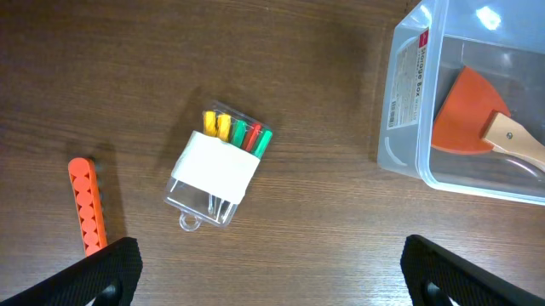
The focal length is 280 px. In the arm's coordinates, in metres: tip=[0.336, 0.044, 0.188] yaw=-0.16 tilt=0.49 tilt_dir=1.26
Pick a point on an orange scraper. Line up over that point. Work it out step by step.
Orange scraper: at (475, 130)
Where the gripper would land: (256, 190)
Error right in the picture ≈ 0.243 m
Error up in the picture ≈ 0.068 m
Picture right, in the arm's axes = (cos(yaw), sin(yaw)) = (cos(-0.16), sin(-0.16)) = (0.987, -0.159)
Picture up, in the arm's axes = (-sin(yaw), cos(yaw)) = (0.159, 0.987)
Move = error right × picture right + error up × picture up = 0.243 × (0.987, -0.159) + 0.068 × (0.159, 0.987) = (0.251, 0.028) m
Goal = tip + move = (0.336, 0.044) + (0.251, 0.028) = (0.587, 0.072) m
Length of the move = √(0.251² + 0.028²) = 0.253 m
Lined up before the move (within 0.02 m)? 0.253 ≥ 0.02, so no
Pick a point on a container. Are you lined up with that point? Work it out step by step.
Container: at (481, 34)
Where the gripper would land: (256, 190)
Error right in the picture ≈ 0.244 m
Error up in the picture ≈ 0.173 m
Picture right, in the arm's axes = (cos(yaw), sin(yaw)) = (cos(-0.16), sin(-0.16)) = (0.987, -0.159)
Picture up, in the arm's axes = (-sin(yaw), cos(yaw)) = (0.159, 0.987)
Move = error right × picture right + error up × picture up = 0.244 × (0.987, -0.159) + 0.173 × (0.159, 0.987) = (0.268, 0.132) m
Goal = tip + move = (0.336, 0.044) + (0.268, 0.132) = (0.604, 0.176) m
Length of the move = √(0.268² + 0.132²) = 0.299 m
Lined up (within 0.02 m)? 0.299 ≥ 0.02, so no
